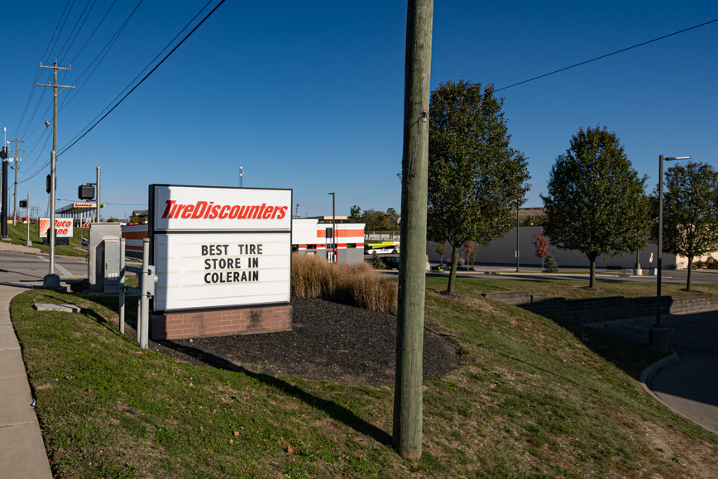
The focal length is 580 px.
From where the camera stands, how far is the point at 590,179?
2934cm

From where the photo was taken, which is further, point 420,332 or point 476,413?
point 476,413

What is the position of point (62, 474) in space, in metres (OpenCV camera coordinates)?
(-2.46, 1.96, 4.92)

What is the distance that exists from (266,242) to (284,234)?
19.2 inches

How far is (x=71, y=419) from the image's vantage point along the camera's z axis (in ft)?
19.7

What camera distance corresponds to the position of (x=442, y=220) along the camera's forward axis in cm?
2128

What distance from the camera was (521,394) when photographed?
1097cm

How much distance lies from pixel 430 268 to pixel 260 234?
47.4 m

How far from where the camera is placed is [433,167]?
68.7ft

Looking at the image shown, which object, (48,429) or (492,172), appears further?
(492,172)

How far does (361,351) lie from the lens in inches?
467

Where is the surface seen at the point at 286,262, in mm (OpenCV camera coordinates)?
(-1585, 532, 13030)

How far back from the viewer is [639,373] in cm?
1745

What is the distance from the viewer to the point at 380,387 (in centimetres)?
966

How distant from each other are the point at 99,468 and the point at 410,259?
12.6ft

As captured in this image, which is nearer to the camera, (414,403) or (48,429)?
(48,429)

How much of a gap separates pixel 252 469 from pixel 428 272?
143 feet

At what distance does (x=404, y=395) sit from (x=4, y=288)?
556 inches

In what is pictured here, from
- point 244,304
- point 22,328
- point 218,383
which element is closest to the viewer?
point 218,383

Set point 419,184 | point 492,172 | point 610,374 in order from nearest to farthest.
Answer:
point 419,184, point 610,374, point 492,172

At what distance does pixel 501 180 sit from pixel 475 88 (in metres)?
3.55

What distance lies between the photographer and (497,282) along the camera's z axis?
33.6 m

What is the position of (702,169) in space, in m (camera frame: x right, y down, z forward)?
(20.64, -4.23, 33.53)
